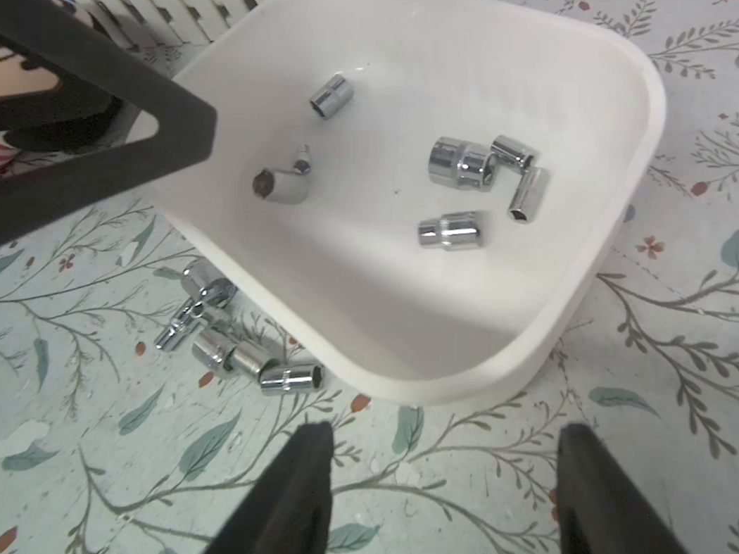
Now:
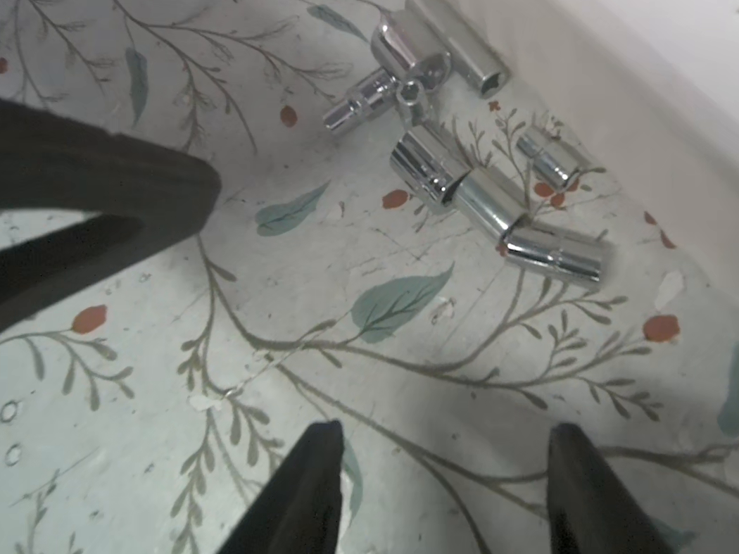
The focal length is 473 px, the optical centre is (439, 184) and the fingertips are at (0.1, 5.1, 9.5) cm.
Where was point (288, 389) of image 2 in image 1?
[138, 534]
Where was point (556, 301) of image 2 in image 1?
[301, 408]
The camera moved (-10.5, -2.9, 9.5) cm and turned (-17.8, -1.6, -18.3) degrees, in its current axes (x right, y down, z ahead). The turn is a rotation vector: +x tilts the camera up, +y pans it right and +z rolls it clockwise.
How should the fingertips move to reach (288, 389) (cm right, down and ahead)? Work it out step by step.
Match in image 1: (138, 534)
Lens distortion: small
Corrected for the turn = (138, 534) rotated by (17.8, 1.6, 18.3) degrees = (133, 254)
Disparity in x = 133 - 288 = -155 px
Pixels from centre = 133 - 439 = -306 px
Depth = (focal length * move right - pixels from centre * move ahead) / disparity = (473 * (-10.5) - (-306) * 9.5) / (-155) = (-4966.5 - (-2907)) / (-155) = -2059.5 / (-155) = 13.3 cm
Right of the camera ≈ -4.3 cm
Down from the camera ≈ 5.4 cm
Offset = (right, down, depth) - fingertips = (-4.3, 5.4, 13.3) - (0.1, 5.1, 9.5) = (-4.4, 0.3, 3.8) cm
Between the fingers? no
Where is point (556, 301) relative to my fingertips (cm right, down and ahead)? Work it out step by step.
Match in image 1: (301, 408)
Lens distortion: small
Corrected for the turn = (301, 408) rotated by (17.8, 1.6, 18.3) degrees = (289, 201)
Disparity in x = 289 - 556 = -267 px
Pixels from centre = 289 - 439 = -150 px
Depth = (focal length * move right - pixels from centre * move ahead) / disparity = (473 * (-10.5) - (-150) * 9.5) / (-267) = (-4966.5 - (-1425)) / (-267) = -3541.5 / (-267) = 13.3 cm
Right of the camera ≈ 3.3 cm
Down from the camera ≈ 3.1 cm
Offset = (right, down, depth) - fingertips = (3.3, 3.1, 13.3) - (0.1, 5.1, 9.5) = (3.2, -2.0, 3.8) cm
Between the fingers? no
